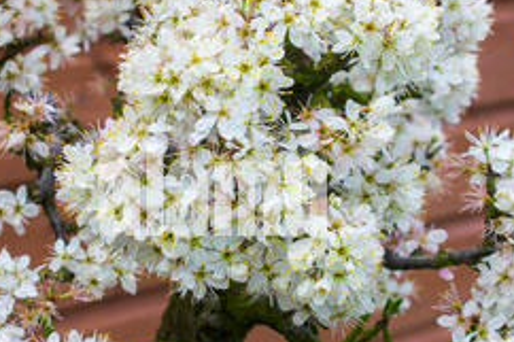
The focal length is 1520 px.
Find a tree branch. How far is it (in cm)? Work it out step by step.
Pixel: (438, 258)
Edges: (385, 264), (495, 249)
Size in the image = √((495 - 385)² + (264 - 249)²) = 111 px
True size ≈ 4.2 cm
Distance from the camera = focal length × true size / size in the image = 1520 × 4.2 / 111 = 57.5 cm
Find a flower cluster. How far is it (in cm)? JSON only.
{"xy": [506, 304], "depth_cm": 55.6}
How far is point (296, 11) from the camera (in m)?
0.52
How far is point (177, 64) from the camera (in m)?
0.50
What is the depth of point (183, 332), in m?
0.60
